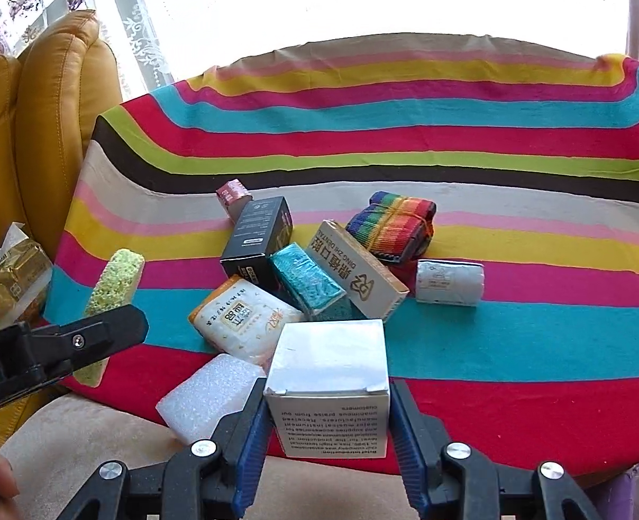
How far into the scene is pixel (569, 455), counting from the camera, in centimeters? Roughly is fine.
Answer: About 12 cm.
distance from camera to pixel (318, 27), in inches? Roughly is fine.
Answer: Looks like 20 in.
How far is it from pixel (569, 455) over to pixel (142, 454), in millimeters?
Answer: Around 258 mm.
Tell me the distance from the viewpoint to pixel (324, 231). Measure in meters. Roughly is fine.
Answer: 0.23 m from the camera.
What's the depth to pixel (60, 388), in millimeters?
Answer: Estimated at 260 mm.
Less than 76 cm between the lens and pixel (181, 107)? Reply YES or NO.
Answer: YES.
